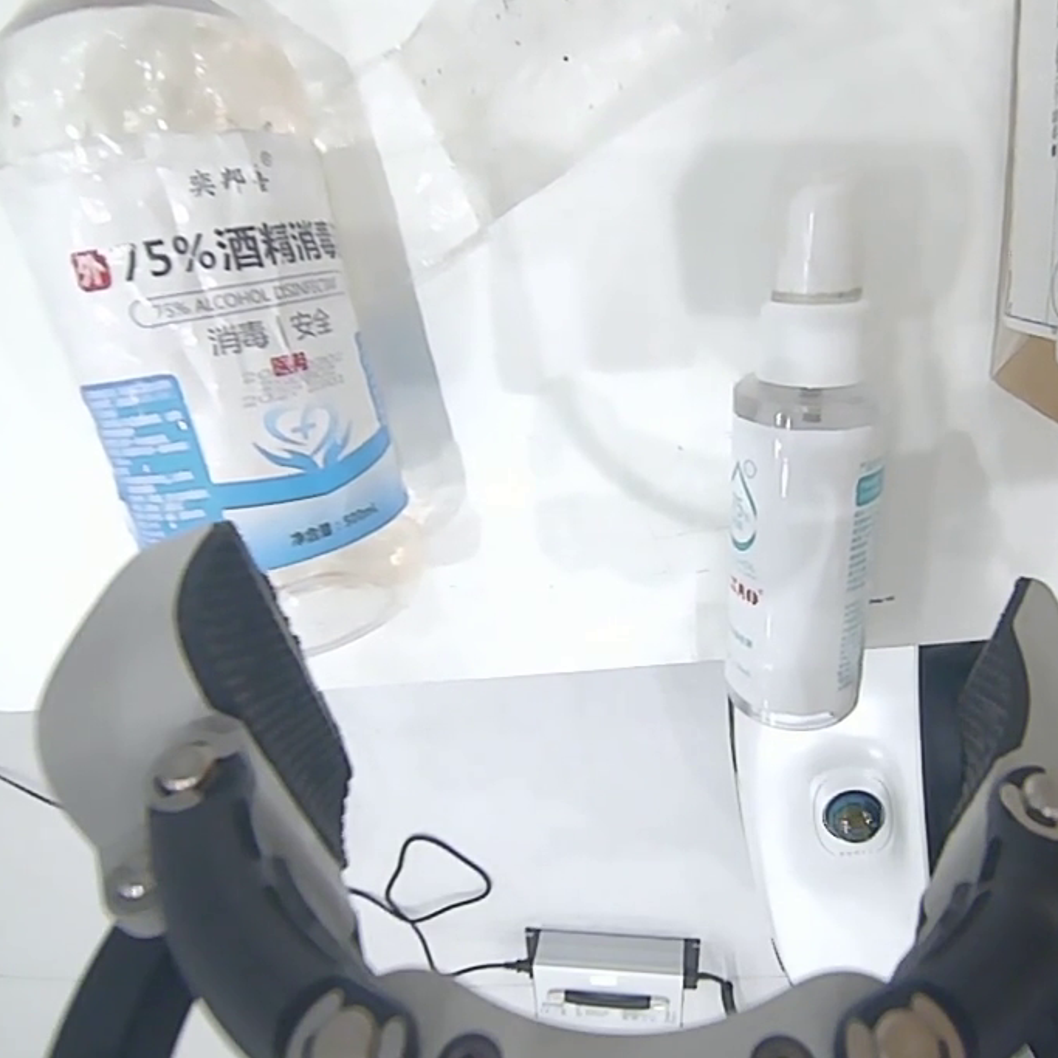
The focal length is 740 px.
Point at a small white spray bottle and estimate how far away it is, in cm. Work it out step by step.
Pixel: (807, 476)
Edges: (799, 728), (815, 185)
Apparent span = √((815 - 799)² + (728 - 185)²) = 543 px
True span ≈ 13.8 cm
Distance = focal length × true span / apparent span = 740 × 13.8 / 543 = 18.8 cm
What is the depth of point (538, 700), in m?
1.011
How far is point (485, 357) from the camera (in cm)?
20.7
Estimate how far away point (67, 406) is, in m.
0.220
